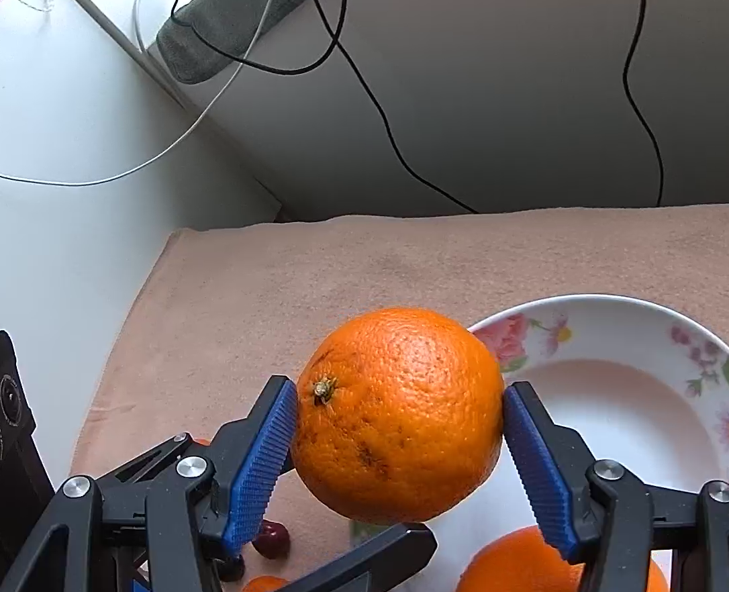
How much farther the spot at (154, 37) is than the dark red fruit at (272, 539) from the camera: 186 mm.
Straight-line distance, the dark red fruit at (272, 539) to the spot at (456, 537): 104 mm.
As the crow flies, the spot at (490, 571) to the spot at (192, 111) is 552 mm.
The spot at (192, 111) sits 466 mm from the camera.
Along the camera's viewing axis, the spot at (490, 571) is 104 mm out.
